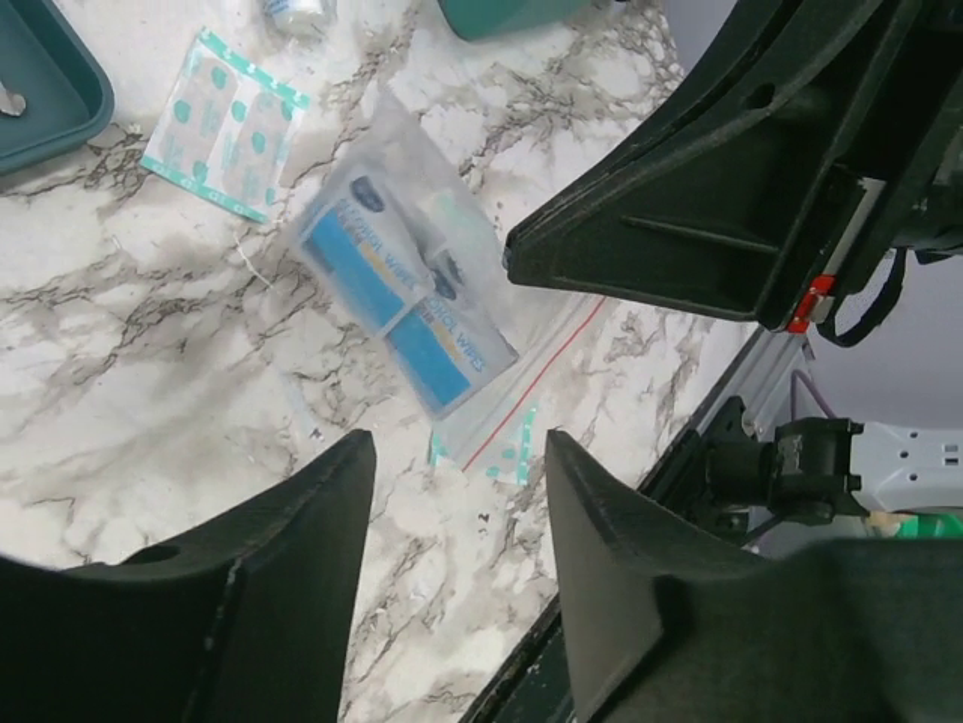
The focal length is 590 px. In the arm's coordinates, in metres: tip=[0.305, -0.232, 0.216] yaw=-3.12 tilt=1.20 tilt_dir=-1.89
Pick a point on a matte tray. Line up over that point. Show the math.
Matte tray: at (48, 67)
Spot straight below the gripper: (217, 464)
Error right in the picture ≈ -0.092 m
Error up in the picture ≈ 0.177 m
Picture right, in the arm's axes = (cos(yaw), sin(yaw)) = (cos(-3.12), sin(-3.12)) = (-1.000, -0.022)
Picture up, in the arm's axes = (-sin(yaw), cos(yaw)) = (0.022, -1.000)
Move = error right × picture right + error up × picture up = -0.092 × (-1.000, -0.022) + 0.177 × (0.022, -1.000) = (0.096, -0.175) m
Target = tip + move = (0.305, -0.232) + (0.096, -0.175) = (0.401, -0.407) m
Distance to move = √(0.096² + (-0.175)²) = 0.200 m
Lined up before the move (within 0.02 m)? 0.200 ≥ 0.02, so no
